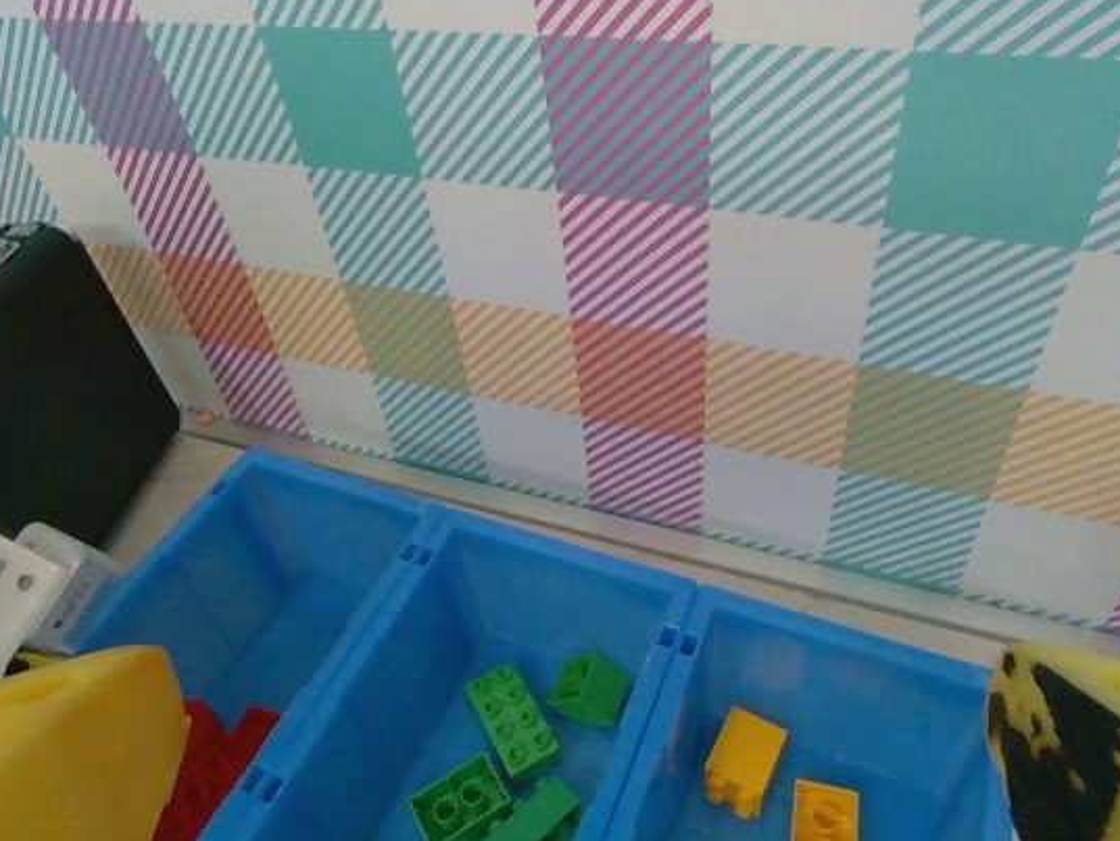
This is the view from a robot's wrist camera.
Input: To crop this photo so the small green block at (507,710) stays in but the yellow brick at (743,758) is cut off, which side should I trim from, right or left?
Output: right
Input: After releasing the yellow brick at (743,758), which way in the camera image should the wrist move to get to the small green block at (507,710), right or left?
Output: left
